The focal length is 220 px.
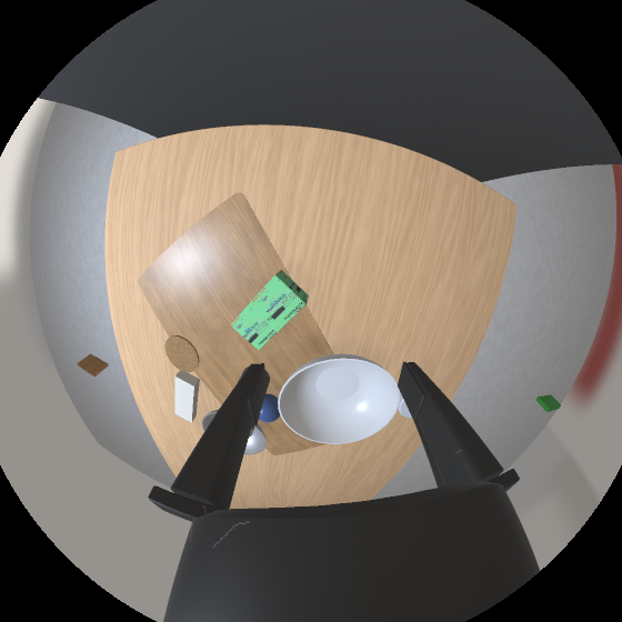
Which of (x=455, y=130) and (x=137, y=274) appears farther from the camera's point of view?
(x=137, y=274)

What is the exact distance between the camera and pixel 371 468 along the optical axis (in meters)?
0.491

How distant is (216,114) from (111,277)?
419 millimetres

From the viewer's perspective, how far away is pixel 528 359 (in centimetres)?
128.3

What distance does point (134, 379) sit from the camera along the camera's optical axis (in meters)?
0.430

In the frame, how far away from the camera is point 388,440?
0.442m

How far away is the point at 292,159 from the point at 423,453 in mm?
2549

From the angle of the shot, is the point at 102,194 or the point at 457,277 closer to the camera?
the point at 457,277

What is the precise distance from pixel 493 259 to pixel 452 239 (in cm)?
10.6

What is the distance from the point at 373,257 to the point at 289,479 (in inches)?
26.24

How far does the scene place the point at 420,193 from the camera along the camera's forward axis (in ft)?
0.868

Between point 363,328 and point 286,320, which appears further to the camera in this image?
point 363,328

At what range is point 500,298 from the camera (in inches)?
44.20

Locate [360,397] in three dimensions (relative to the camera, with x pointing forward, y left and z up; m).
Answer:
(0.382, -0.094, -0.164)

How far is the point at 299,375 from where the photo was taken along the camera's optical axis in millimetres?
348

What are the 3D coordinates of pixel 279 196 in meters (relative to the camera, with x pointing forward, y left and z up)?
(0.280, 0.046, 0.166)

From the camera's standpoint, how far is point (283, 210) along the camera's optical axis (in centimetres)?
28.7
